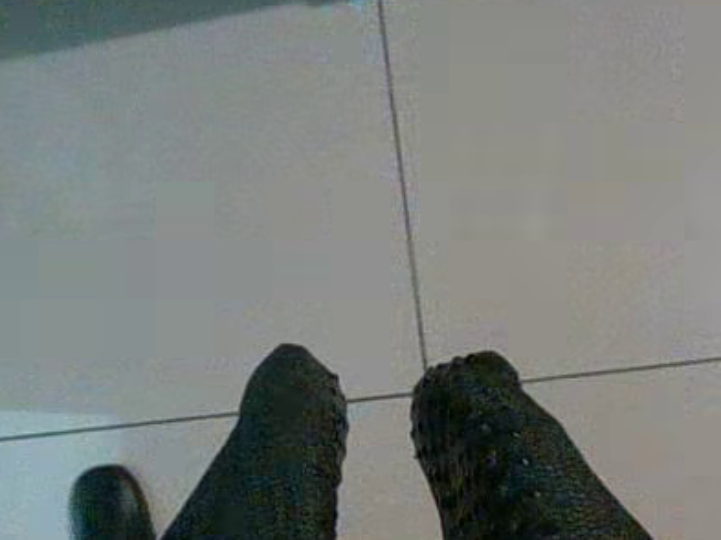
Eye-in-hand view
| distant one of the spot at 252,458, the spot at 90,450 | The spot at 90,450 |
| estimated depth of the spot at 569,338 | 24.6 in |
| the spot at 224,234 depth (from camera) | 26.6 in |
| direct distance the spot at 252,458–the spot at 562,72 | 26.1 in |
| depth of the spot at 494,129 | 26.4 in |
| the spot at 562,72 camera range | 26.6 in |
